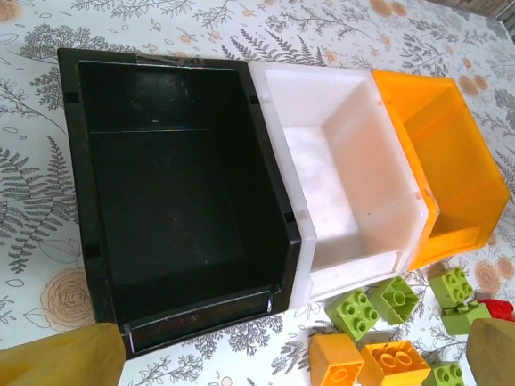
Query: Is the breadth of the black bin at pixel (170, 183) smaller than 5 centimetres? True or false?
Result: False.
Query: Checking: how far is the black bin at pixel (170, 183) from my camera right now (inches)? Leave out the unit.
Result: 10.9
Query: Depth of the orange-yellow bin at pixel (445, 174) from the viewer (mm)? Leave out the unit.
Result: 386
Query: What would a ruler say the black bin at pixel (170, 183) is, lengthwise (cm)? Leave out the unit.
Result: 18.0
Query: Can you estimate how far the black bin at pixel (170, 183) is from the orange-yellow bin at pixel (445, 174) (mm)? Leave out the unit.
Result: 292
